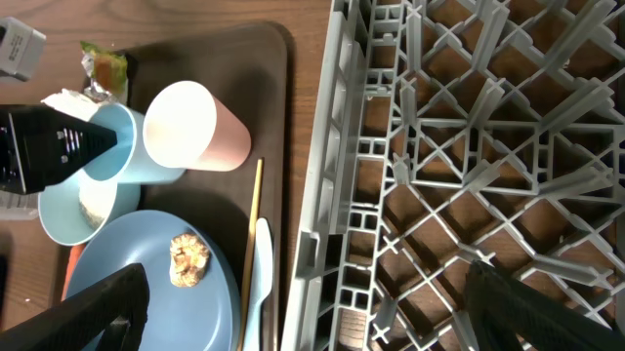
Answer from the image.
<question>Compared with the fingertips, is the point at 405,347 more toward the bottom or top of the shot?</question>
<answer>The point at 405,347 is closer to the bottom edge than the fingertips.</answer>
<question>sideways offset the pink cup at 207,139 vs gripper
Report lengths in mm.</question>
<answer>Roughly 85 mm left.</answer>
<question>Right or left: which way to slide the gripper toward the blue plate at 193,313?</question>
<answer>Should be left.</answer>
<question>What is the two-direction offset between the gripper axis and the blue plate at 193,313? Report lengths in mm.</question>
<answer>Move the gripper 121 mm left and 197 mm down.</answer>
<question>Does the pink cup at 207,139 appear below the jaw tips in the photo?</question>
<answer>No.</answer>
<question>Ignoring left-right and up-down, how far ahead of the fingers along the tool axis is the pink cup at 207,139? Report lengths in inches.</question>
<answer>Approx. 7.0 in.</answer>
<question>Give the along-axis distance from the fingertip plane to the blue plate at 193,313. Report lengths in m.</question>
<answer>The blue plate at 193,313: 0.165 m.</answer>
